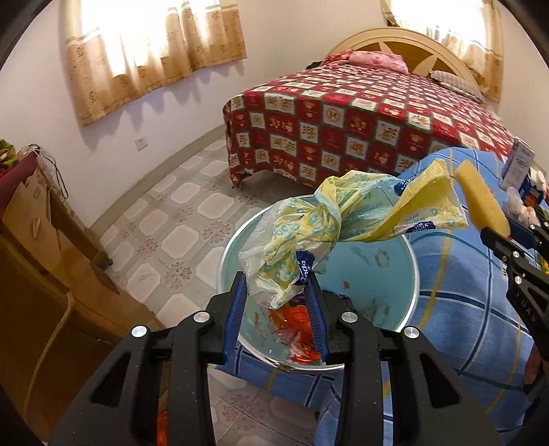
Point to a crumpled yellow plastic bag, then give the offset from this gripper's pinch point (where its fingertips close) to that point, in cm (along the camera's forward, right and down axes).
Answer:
[347,220], offset (-2.2, 3.9, -3.8)

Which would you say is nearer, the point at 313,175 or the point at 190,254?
the point at 313,175

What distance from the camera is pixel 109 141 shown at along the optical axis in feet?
3.276

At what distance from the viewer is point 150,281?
0.897m

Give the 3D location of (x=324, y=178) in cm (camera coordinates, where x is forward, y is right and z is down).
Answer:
(88.0, 21.5, -20.3)

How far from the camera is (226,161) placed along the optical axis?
4.973 ft

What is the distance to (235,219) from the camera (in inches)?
43.69

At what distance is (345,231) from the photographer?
0.109 meters

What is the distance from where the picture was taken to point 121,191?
123.4 centimetres

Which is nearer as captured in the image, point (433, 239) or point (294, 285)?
point (294, 285)

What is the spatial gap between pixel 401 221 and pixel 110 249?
58.59 inches

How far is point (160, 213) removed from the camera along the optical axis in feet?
3.986

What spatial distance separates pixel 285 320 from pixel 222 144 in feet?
5.621

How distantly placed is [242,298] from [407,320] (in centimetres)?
15.9

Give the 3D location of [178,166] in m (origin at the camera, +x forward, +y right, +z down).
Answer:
(1.579, -0.799, -0.490)

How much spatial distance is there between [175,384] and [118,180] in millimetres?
1606

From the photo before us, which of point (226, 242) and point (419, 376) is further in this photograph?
point (226, 242)

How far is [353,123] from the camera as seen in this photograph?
2.074 feet
